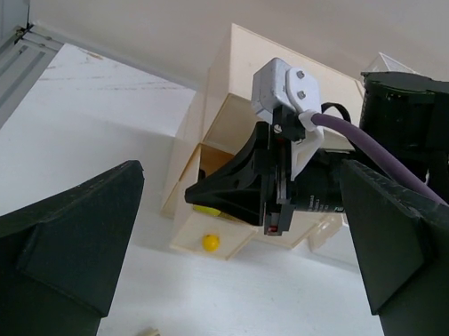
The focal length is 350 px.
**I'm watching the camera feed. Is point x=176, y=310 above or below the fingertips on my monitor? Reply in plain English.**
In the picture, point x=176, y=310 is below the fingertips.

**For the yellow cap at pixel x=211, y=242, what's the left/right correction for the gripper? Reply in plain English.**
For the yellow cap at pixel x=211, y=242: 3.8 cm to the left.

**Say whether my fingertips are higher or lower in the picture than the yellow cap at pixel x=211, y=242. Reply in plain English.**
In the picture, the fingertips appear higher than the yellow cap at pixel x=211, y=242.

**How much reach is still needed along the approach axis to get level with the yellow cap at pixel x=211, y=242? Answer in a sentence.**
The yellow cap at pixel x=211, y=242 is 5.8 cm ahead.

